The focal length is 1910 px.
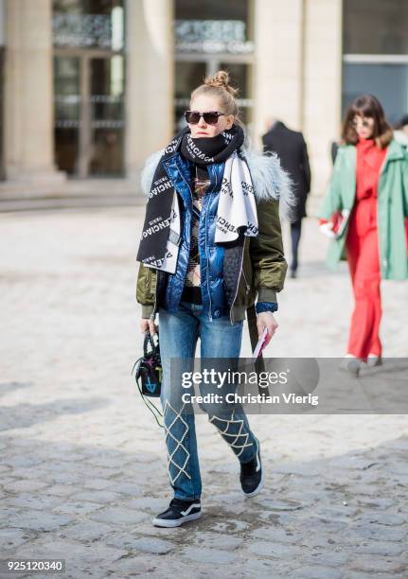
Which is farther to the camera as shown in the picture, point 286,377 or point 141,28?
point 141,28

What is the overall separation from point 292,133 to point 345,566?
14044mm

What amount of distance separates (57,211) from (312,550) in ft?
89.9

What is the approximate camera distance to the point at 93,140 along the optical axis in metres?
42.0

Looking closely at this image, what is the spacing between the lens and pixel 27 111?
39607mm

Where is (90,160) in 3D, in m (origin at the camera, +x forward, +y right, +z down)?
(42.02, -2.50, -2.84)

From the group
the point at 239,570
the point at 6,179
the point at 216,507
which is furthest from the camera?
the point at 6,179

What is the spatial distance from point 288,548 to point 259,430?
317 centimetres

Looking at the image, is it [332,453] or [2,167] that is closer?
[332,453]

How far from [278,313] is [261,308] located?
927 centimetres

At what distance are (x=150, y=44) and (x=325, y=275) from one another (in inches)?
802

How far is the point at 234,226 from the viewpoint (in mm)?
7529

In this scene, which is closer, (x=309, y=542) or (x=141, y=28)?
(x=309, y=542)

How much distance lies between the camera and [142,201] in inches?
1499

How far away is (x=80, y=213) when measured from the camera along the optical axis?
33.9m

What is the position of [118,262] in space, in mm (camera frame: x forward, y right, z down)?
(22858, -1019, -323)

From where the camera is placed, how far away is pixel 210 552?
7.42 metres

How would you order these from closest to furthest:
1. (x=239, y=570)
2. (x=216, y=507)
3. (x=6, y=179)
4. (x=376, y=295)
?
(x=239, y=570) → (x=216, y=507) → (x=376, y=295) → (x=6, y=179)

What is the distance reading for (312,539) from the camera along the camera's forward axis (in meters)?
7.69

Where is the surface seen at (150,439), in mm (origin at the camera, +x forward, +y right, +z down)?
(10348, -292, 813)

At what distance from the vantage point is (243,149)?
788 centimetres

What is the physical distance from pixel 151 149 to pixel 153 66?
1784 millimetres

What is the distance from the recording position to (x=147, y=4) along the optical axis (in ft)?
133
